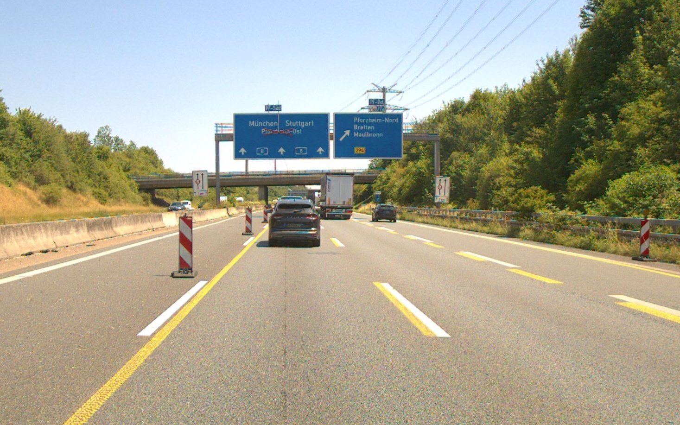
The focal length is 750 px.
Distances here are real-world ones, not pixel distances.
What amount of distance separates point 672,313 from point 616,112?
34.3 meters

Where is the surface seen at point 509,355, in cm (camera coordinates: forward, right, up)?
(769, 172, -138)

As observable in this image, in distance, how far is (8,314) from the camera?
979cm

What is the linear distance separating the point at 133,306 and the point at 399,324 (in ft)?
13.1

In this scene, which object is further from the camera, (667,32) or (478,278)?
(667,32)

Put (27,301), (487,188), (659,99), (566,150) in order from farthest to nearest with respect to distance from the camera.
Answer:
(487,188) > (566,150) > (659,99) > (27,301)

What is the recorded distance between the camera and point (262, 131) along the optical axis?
72.0m

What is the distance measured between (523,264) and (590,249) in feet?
26.3

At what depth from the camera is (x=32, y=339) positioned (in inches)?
320

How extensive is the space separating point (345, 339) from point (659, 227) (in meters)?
19.4

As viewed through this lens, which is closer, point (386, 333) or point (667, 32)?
point (386, 333)

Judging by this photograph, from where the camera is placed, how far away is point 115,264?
1772 centimetres

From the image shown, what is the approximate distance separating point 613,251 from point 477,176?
39.1m

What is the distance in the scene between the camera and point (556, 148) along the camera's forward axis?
45.2 meters

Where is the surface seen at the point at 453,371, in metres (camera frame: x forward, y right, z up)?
(6.85, 1.03, -1.38)

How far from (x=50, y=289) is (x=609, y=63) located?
39.5 metres

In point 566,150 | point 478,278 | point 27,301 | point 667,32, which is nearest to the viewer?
point 27,301

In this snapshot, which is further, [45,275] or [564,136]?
[564,136]

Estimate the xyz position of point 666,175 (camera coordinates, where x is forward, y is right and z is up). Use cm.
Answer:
(2747, 1184, 126)

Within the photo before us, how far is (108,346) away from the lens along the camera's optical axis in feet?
25.5

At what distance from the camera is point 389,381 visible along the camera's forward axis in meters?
6.55

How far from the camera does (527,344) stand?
8390 mm

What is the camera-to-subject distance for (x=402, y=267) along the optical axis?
60.1 ft
